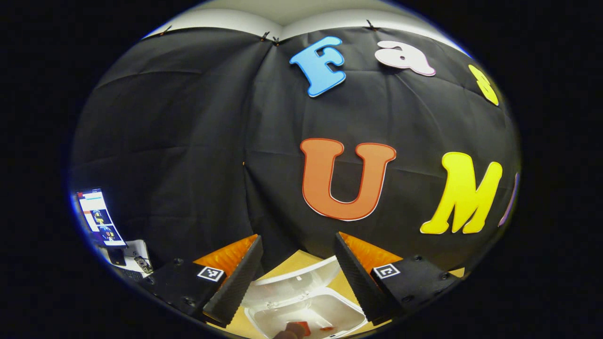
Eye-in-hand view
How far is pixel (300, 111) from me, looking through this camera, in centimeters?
49.4 cm
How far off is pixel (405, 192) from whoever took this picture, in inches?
13.8 in
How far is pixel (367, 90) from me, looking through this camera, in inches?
15.1 in
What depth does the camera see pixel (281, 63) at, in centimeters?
52.3 cm
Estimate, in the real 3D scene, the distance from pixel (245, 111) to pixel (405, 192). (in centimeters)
69.2 cm
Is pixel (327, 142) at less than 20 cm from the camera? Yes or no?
no
